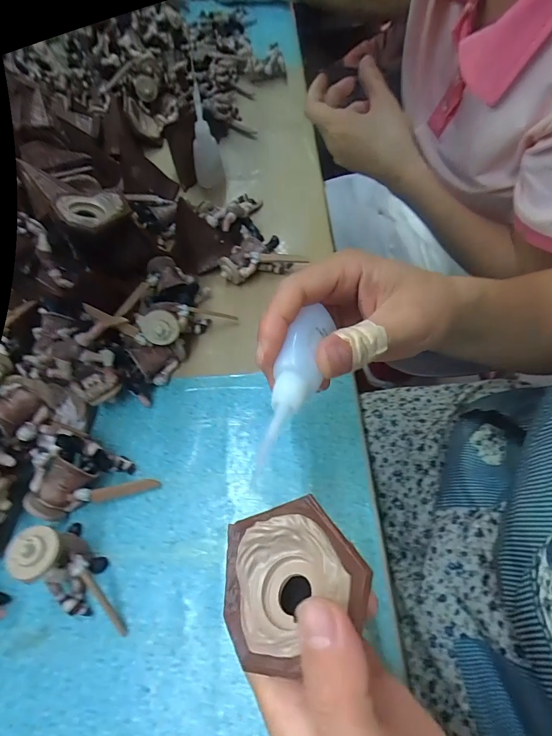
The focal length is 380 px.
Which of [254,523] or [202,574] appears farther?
[202,574]

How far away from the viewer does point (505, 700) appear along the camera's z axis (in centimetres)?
30.8

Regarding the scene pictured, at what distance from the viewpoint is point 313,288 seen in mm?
195

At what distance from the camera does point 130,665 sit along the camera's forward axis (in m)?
0.23

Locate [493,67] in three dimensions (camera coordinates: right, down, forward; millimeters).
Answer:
(177, -244, 312)

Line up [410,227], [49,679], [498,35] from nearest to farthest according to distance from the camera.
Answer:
1. [49,679]
2. [498,35]
3. [410,227]

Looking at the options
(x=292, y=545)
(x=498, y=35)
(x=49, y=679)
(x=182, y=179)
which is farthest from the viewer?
(x=182, y=179)

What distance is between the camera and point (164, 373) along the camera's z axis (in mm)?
312

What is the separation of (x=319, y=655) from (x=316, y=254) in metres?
0.50

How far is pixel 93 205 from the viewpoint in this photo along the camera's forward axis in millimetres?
345

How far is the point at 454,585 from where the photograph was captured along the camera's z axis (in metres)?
0.34

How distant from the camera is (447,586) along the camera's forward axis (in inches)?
13.58

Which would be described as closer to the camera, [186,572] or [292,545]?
[292,545]

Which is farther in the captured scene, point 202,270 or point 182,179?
point 182,179

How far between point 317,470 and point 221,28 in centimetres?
74.4

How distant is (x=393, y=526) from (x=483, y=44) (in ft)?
1.49

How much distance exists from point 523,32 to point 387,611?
0.42 meters

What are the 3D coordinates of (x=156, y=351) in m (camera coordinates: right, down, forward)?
(-0.095, -0.014, 0.306)

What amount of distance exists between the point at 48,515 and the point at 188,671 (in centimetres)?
13.0

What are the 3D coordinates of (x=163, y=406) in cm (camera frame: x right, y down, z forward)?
(-9.1, 3.1, 31.0)

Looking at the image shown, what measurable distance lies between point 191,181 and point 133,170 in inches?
2.63

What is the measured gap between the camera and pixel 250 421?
0.30 m

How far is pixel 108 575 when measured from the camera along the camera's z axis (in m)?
0.25
